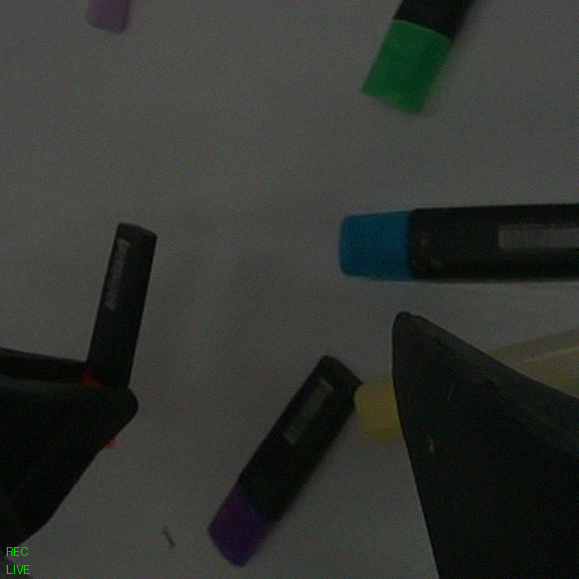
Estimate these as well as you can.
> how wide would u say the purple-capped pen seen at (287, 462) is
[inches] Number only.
1.0
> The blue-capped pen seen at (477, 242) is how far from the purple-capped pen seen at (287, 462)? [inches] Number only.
4.9
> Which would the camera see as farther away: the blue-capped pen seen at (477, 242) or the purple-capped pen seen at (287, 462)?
purple-capped pen
